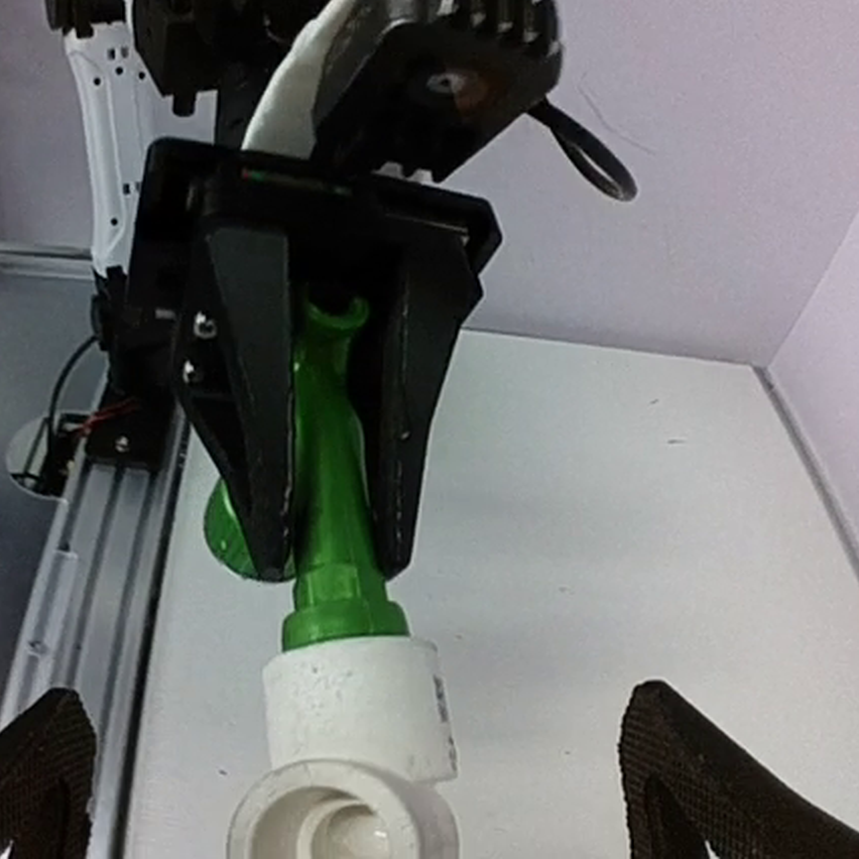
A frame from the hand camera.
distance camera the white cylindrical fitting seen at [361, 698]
approximately 11.4 centimetres
